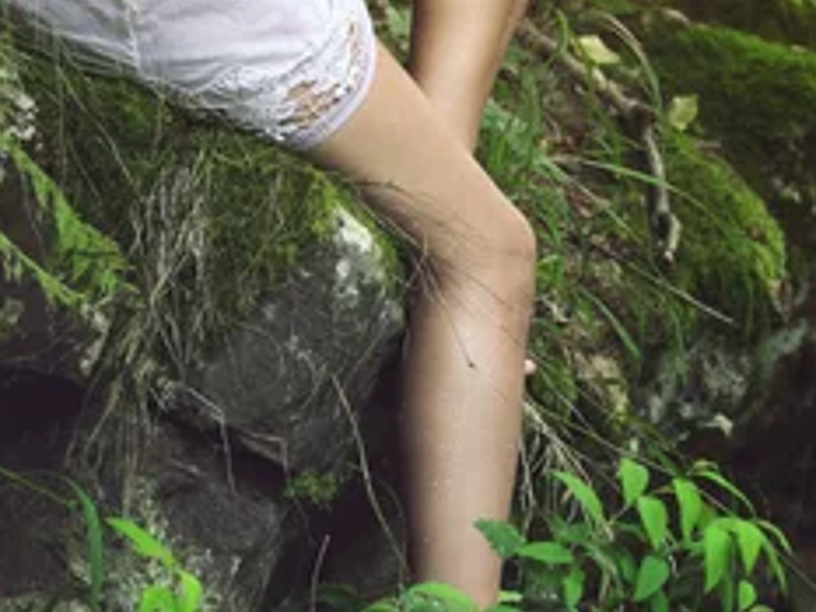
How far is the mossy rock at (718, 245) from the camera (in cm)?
424.6
